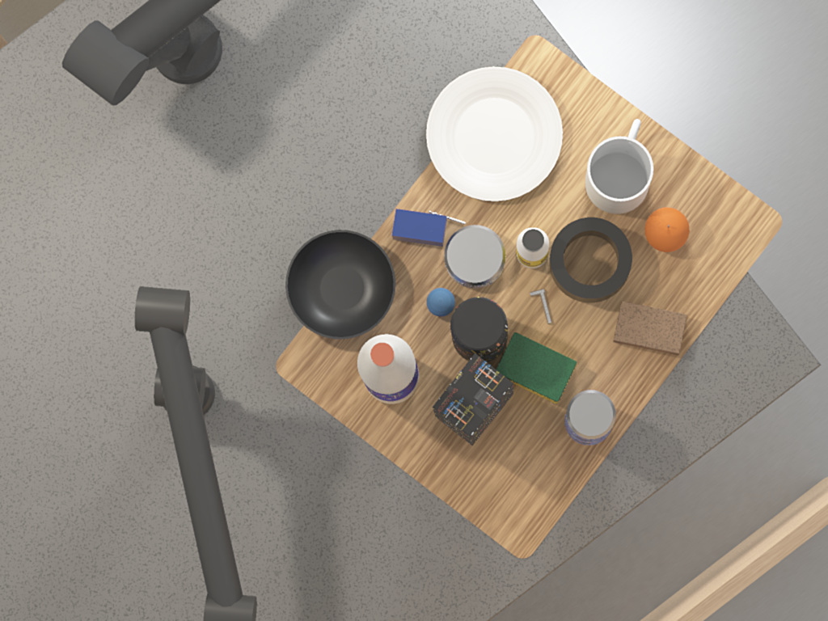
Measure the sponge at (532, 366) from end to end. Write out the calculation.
Real size ≈ 9.6 cm
Opposite edges: (504, 352), (567, 383)
Size in the image = sqrt((567 - 504)^2 + (383 - 352)^2) = 70 px
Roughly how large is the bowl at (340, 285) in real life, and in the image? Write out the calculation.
Real size ≈ 15.1 cm
Opposite edges: (340, 230), (340, 339)
Size in the image = 339 - 230 = 109 px
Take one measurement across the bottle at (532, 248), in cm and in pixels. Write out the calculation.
Real size ≈ 4.3 cm
Opposite edges: (517, 248), (548, 248)
Size in the image = 548 - 517 = 31 px
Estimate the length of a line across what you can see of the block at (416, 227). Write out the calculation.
Real size ≈ 7.0 cm
Opposite edges: (394, 224), (444, 231)
Size in the image = sqrt((444 - 394)^2 + (231 - 224)^2) = 50 px
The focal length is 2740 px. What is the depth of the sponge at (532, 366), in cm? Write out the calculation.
Distance = focal length * real size / size in the image = 2740 * 9.6 / 70 = 375.8 cm
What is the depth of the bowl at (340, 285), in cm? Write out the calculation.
Distance = focal length * real size / size in the image = 2740 * 15.1 / 109 = 379.6 cm
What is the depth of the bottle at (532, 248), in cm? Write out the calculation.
Distance = focal length * real size / size in the image = 2740 * 4.3 / 31 = 380.1 cm
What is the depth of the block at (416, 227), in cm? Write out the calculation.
Distance = focal length * real size / size in the image = 2740 * 7.0 / 50 = 383.6 cm
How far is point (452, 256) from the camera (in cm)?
378.3
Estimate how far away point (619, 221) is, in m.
3.817
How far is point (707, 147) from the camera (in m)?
4.663
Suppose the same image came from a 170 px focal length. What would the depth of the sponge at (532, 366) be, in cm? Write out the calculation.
Distance = focal length * real size / size in the image = 170 * 9.6 / 70 = 23.3 cm
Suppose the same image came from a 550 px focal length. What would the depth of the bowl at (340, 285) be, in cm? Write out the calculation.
Distance = focal length * real size / size in the image = 550 * 15.1 / 109 = 76.2 cm
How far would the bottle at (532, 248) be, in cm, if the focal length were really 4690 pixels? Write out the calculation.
Distance = focal length * real size / size in the image = 4690 * 4.3 / 31 = 650.5 cm
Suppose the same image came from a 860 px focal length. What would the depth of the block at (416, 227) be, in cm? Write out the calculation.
Distance = focal length * real size / size in the image = 860 * 7.0 / 50 = 120.4 cm
